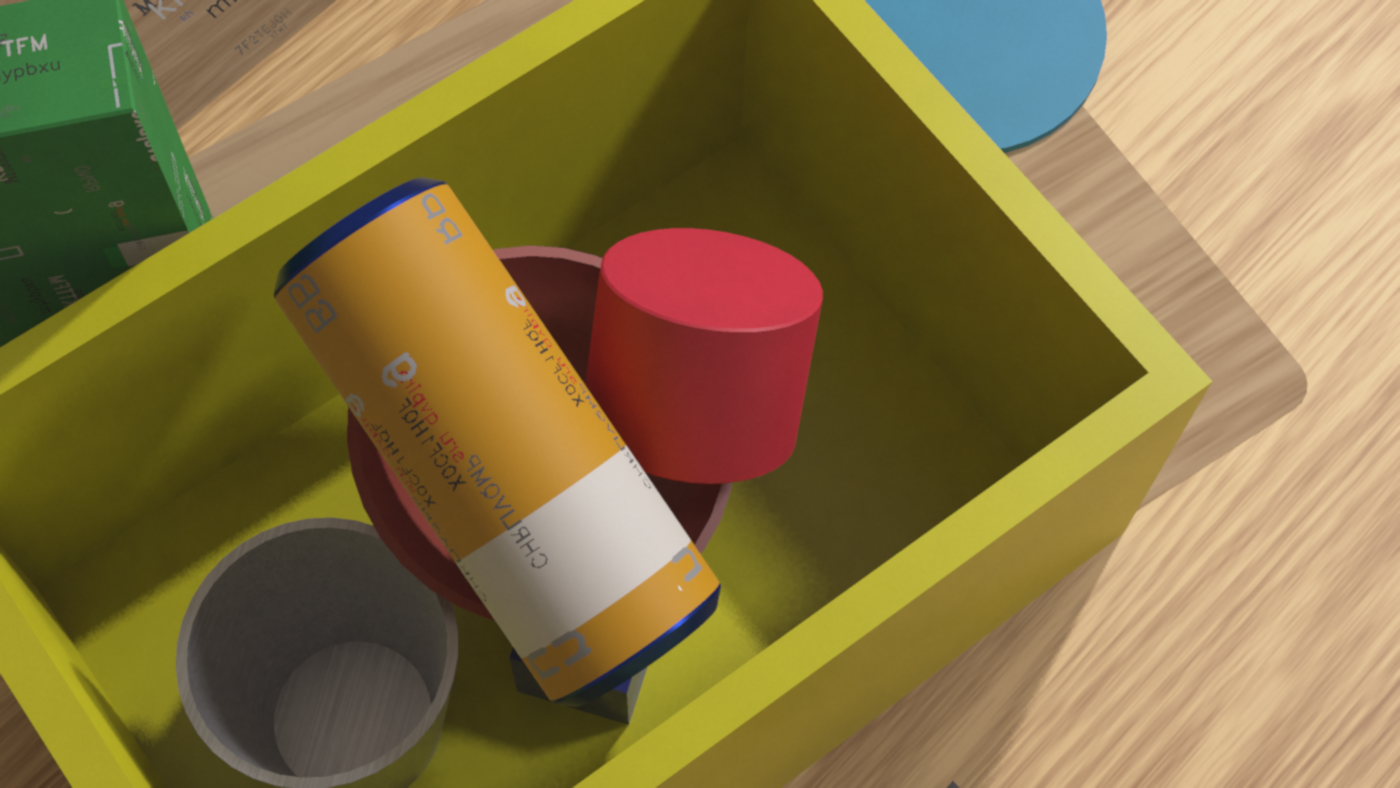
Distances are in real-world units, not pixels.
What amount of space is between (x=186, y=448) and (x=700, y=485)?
165 millimetres

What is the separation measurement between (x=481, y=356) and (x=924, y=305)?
7.89 inches

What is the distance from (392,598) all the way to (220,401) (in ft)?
0.273

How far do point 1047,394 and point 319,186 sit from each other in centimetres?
22.2

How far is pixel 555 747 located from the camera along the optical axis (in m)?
0.642

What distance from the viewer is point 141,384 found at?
60.2 cm

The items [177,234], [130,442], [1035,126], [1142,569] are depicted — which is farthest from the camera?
[1035,126]

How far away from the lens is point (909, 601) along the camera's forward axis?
0.540 meters

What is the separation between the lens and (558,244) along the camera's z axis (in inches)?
27.71

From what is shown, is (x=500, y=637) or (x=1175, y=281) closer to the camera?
(x=500, y=637)

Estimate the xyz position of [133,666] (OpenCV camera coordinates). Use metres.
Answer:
(-0.175, 0.084, 0.650)

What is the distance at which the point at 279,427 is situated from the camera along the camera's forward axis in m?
0.679

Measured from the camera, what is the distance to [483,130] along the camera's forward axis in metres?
0.612

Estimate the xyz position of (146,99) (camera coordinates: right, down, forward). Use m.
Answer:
(-0.145, -0.077, 0.551)

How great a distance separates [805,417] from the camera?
687 millimetres

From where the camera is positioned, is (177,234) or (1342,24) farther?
(1342,24)

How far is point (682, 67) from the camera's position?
660 millimetres
